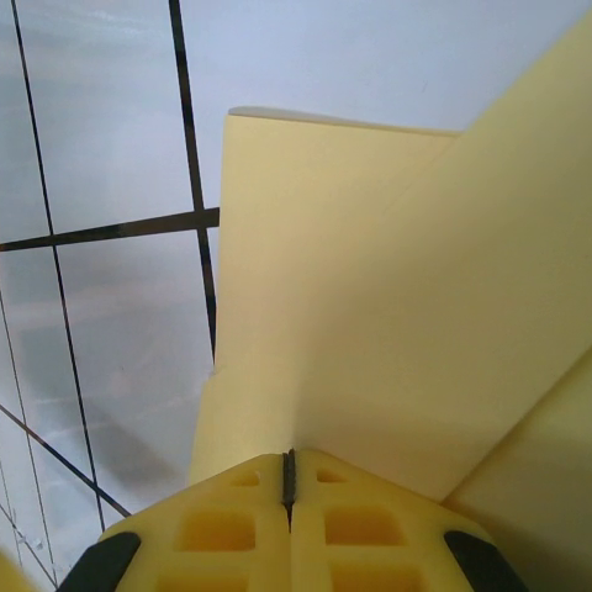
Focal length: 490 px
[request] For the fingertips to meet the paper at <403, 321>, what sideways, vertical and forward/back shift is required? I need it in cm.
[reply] 1.6 to the right, then 3.8 up, then 0.5 back
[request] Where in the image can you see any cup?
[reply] No cup visible.
